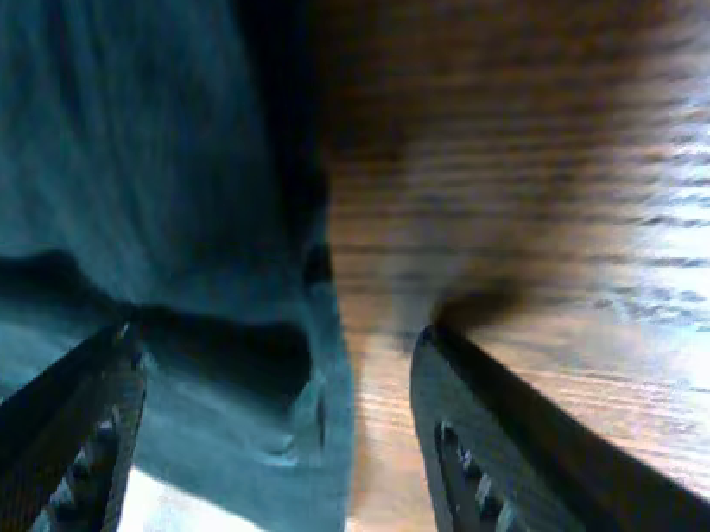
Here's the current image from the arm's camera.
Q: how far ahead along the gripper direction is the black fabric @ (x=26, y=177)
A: approx. 0.7 inches
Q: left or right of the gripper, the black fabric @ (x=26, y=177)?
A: left
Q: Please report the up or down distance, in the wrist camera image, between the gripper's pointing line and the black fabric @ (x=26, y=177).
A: up 1.5 inches
